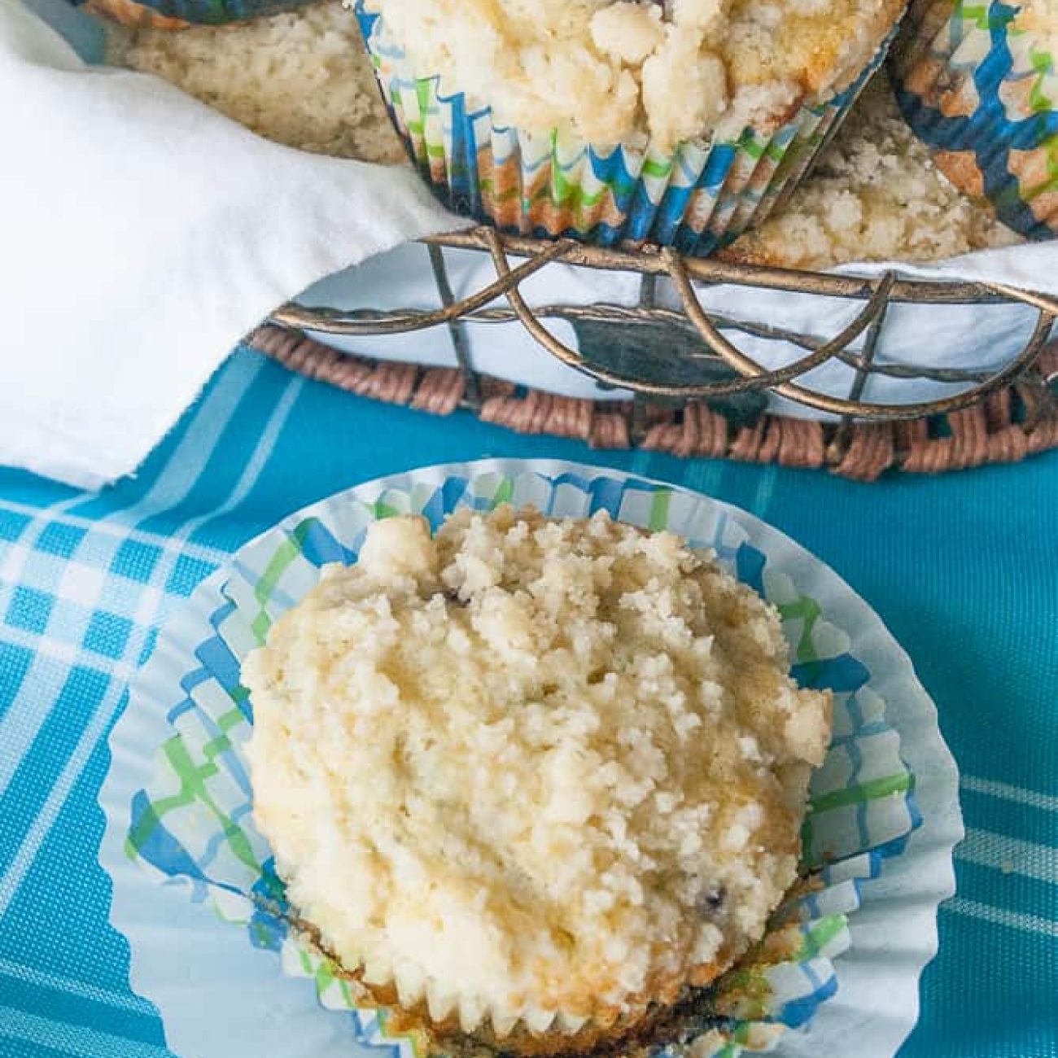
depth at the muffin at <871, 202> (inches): 11.9
